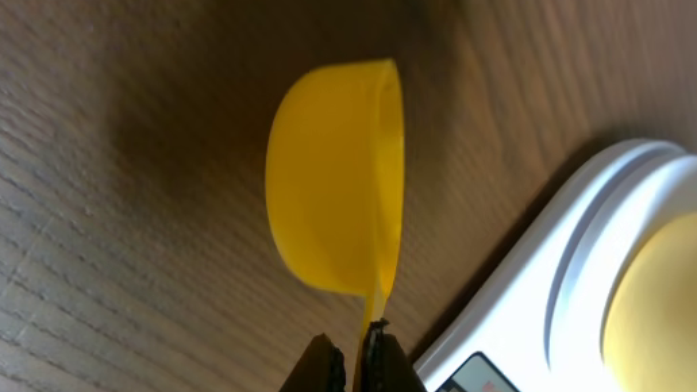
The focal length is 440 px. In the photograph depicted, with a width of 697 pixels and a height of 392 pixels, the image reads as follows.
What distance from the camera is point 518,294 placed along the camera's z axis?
18.9cm

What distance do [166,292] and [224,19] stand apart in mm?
84

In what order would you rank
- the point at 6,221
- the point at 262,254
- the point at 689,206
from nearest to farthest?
the point at 6,221
the point at 262,254
the point at 689,206

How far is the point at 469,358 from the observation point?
18.5 cm

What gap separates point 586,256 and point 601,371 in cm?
6.7

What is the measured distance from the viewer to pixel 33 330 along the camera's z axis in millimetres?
122

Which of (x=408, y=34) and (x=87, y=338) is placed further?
(x=408, y=34)

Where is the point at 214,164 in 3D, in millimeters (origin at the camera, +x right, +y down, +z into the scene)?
(-41, -10, 135)

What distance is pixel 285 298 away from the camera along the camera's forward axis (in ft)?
0.521

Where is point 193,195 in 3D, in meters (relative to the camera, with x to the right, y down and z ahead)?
(-0.047, 0.000, 0.134)

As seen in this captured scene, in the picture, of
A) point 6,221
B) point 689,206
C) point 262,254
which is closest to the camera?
point 6,221

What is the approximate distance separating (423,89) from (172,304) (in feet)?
0.379

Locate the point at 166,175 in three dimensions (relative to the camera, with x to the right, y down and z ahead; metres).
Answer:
(-0.053, -0.006, 0.129)

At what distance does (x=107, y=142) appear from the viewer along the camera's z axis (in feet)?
0.393

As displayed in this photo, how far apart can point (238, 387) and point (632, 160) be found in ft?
0.663

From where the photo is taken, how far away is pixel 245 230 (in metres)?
0.145

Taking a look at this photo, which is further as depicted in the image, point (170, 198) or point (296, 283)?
point (296, 283)

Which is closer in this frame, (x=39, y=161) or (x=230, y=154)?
(x=39, y=161)

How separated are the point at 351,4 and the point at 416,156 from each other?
60 mm

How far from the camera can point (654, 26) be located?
0.744 feet

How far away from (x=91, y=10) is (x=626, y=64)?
0.236 metres

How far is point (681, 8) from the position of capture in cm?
23.5

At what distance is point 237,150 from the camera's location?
137mm
